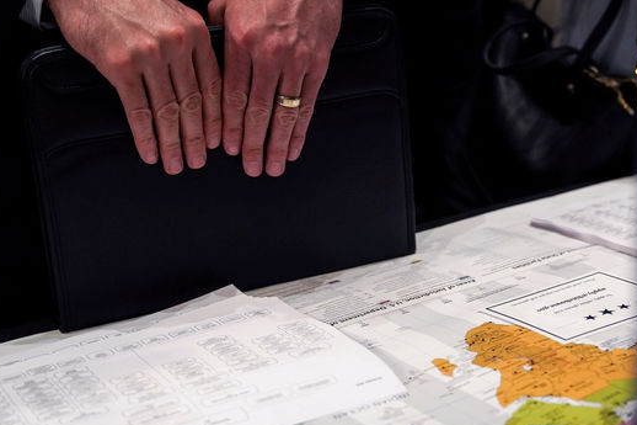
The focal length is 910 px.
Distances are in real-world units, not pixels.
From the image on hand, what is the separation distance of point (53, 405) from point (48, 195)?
0.78ft

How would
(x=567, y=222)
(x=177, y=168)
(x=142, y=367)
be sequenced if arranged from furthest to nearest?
(x=567, y=222), (x=177, y=168), (x=142, y=367)

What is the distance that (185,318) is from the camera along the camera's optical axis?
2.90 ft

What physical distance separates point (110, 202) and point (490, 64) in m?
0.74

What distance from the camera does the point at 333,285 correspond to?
990mm

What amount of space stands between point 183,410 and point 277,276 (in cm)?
32

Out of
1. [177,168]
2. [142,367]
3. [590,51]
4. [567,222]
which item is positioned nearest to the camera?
[142,367]

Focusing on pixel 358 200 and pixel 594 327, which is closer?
pixel 594 327

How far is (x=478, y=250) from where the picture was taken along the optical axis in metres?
1.05

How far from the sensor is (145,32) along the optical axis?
2.84 feet

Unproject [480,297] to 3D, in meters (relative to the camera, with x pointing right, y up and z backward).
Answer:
(0.16, -0.09, -0.90)

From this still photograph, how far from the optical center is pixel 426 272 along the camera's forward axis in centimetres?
99

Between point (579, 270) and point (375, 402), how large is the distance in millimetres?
347

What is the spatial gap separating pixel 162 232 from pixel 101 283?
0.26ft

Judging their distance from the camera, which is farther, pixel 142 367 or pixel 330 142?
pixel 330 142

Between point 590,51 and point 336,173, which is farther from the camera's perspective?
point 590,51

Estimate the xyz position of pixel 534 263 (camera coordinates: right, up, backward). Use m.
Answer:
(0.24, -0.06, -0.98)

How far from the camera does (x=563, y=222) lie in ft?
3.55

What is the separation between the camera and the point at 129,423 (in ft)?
2.24

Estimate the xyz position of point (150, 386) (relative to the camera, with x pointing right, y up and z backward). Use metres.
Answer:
(-0.14, -0.14, -0.74)

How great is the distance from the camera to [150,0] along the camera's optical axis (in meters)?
0.89

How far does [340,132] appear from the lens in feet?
3.26

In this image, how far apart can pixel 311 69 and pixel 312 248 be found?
201 mm
